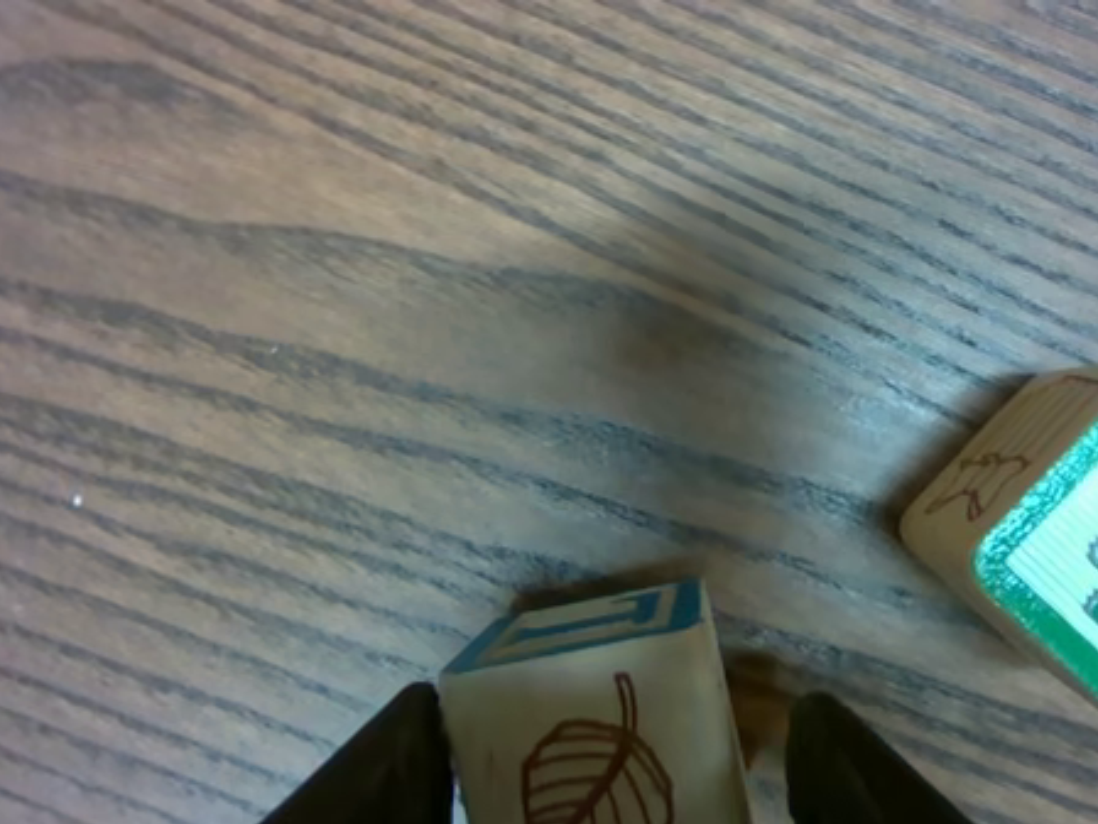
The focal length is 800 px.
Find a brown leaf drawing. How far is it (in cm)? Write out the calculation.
Position in the image: (594, 781)
Endpoints: (523, 777), (667, 777)
Size in pixels = 667 - 523 = 144 px
Real size ~ 1.5 cm
Depth = focal length * real size / size in pixels = 800 * 1.5 / 144 = 8.3 cm
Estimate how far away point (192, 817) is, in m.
0.12
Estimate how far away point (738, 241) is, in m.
0.11
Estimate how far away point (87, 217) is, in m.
0.12
